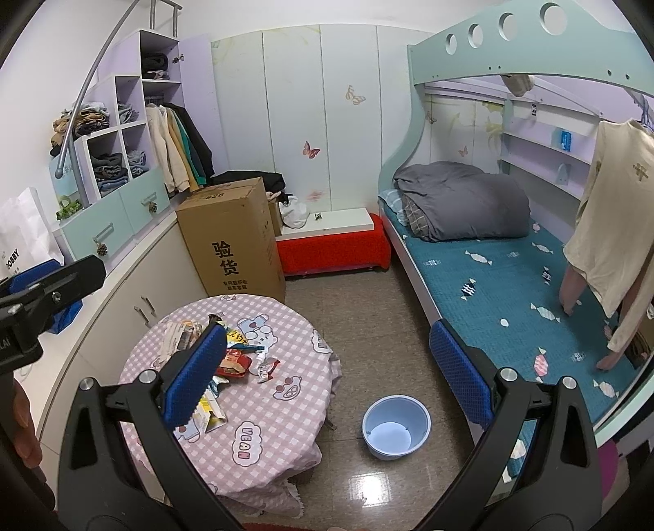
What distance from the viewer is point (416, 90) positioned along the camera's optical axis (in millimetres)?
1452

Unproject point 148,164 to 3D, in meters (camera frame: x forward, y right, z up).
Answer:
(1.090, -1.018, 0.492)

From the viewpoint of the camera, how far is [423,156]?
174.3 centimetres

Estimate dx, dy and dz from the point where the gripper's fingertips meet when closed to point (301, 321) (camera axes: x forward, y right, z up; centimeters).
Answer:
(47.9, -7.0, -13.7)

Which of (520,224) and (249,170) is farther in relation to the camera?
(249,170)

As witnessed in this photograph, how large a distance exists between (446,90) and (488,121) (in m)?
0.479

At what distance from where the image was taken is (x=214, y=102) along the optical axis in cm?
139.7

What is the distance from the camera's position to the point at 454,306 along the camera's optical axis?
94.3 cm

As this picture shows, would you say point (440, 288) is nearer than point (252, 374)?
No

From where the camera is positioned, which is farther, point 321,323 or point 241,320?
point 321,323

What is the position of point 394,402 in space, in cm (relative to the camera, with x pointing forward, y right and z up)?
(81.1, 24.6, -56.9)

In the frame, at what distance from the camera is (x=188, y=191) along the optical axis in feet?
4.443

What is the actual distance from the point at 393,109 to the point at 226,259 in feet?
4.899

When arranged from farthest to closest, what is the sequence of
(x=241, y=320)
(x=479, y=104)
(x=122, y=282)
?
1. (x=479, y=104)
2. (x=122, y=282)
3. (x=241, y=320)

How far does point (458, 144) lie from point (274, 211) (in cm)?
150.2

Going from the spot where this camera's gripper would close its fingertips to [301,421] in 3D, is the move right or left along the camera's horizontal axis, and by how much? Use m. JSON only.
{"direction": "left", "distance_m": 0.052}

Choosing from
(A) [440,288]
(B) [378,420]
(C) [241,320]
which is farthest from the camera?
(A) [440,288]

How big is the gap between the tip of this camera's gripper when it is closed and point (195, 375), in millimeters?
75

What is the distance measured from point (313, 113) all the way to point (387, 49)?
736mm

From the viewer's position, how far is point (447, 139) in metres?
1.669

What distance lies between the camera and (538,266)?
1047 millimetres

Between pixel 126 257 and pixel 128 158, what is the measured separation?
0.516 m

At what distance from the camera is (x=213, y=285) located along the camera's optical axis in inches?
55.19

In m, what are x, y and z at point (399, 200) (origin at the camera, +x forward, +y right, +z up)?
(1.687, 0.492, 0.358)

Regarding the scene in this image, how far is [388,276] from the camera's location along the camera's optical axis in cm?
181.4

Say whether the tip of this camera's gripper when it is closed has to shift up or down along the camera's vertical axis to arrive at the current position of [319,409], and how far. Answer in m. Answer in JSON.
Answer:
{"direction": "down", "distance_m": 0.259}

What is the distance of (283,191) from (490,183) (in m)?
1.453
